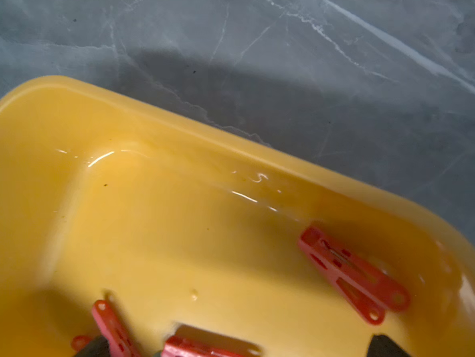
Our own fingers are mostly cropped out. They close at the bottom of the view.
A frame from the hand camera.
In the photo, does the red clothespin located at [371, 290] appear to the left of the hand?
No
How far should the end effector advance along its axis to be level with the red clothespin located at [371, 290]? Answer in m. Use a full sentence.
Along where the gripper points, the separation between its tips and the red clothespin located at [371, 290] is 0.034 meters.
